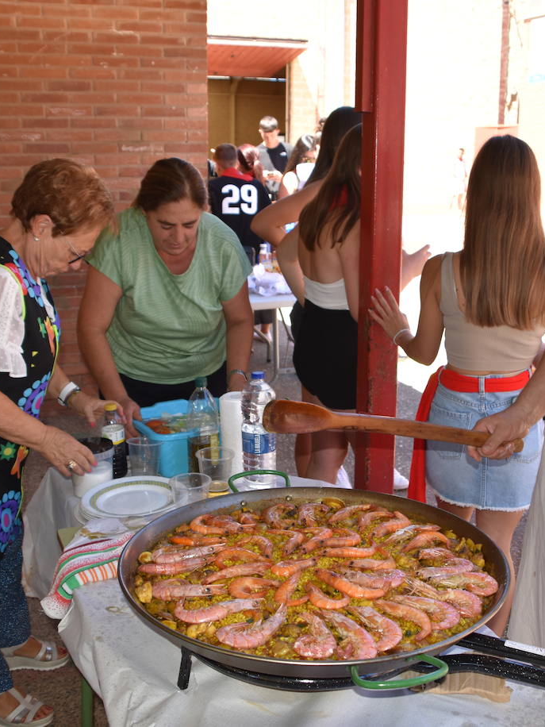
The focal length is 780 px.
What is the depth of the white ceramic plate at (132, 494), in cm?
232.6
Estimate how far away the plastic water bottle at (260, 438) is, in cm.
245.7
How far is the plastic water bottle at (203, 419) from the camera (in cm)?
273.6
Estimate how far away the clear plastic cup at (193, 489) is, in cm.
229.3
